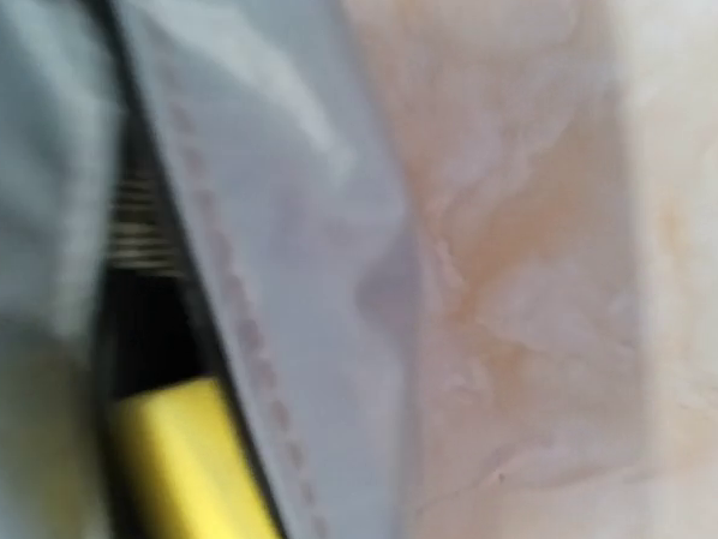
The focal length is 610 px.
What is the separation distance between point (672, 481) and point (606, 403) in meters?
0.033

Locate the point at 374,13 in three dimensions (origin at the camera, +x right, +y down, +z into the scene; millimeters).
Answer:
(4, -74, 171)

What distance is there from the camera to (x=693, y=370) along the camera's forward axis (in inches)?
6.40

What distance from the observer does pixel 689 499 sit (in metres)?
0.164

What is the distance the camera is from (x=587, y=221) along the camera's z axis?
6.51 inches

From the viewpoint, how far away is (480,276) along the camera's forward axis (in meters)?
0.170

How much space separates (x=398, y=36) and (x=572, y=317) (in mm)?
94

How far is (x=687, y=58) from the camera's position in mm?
159

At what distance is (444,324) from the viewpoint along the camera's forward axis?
172mm

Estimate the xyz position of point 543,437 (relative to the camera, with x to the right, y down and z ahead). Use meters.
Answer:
(0.053, 0.048, 0.169)

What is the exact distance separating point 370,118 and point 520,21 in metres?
0.052

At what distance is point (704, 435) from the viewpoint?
16.3cm

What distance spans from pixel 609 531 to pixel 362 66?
15.5cm

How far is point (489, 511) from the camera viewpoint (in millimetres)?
172

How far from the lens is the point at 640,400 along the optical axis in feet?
0.542

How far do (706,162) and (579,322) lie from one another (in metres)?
0.059

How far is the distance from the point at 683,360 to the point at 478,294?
63 mm

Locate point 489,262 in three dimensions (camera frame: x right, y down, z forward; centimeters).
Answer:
(3.6, -0.2, 17.0)
